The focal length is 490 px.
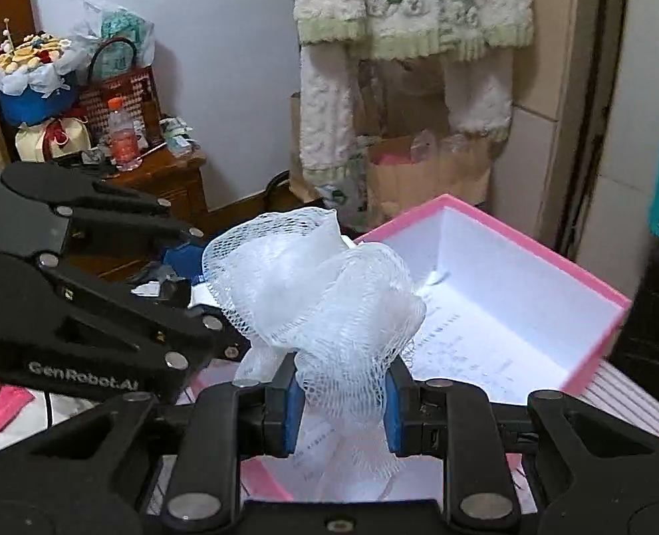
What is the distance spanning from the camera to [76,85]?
106.0cm

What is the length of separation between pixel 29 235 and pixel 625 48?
1.04m

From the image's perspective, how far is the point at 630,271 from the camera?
3.379 feet

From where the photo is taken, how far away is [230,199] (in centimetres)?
169.2

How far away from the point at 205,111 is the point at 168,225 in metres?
1.36

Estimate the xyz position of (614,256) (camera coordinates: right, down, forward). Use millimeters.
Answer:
(680, -23, 1046)

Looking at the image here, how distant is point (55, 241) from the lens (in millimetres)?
167

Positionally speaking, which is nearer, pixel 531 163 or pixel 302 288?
pixel 302 288

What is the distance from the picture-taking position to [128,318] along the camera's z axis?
152 mm

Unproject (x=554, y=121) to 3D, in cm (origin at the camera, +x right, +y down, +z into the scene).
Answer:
(57.1, -36.9, 112.9)

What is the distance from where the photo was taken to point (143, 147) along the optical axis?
1.11 m

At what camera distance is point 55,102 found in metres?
0.99

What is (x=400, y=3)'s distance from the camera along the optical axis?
2.794ft

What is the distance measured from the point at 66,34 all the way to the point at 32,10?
0.397ft

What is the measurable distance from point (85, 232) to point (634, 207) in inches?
43.14

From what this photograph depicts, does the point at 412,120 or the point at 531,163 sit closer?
the point at 531,163

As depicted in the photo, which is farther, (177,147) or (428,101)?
(428,101)

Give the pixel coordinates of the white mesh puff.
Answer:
[314,297]
